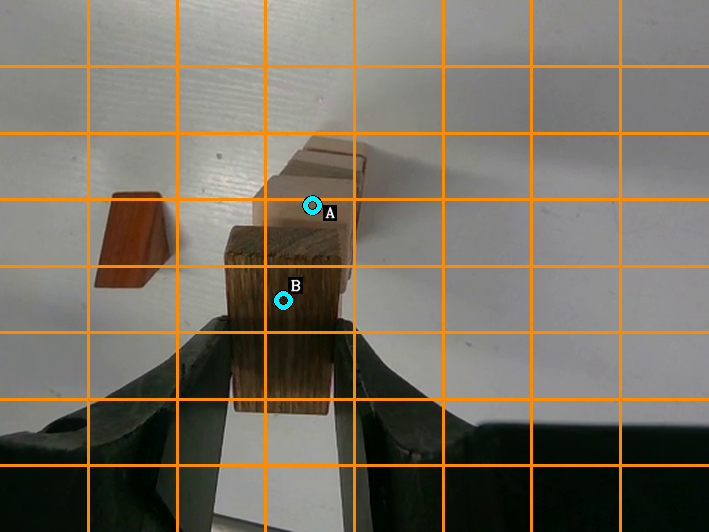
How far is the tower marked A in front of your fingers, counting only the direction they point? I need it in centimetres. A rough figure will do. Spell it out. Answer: three centimetres
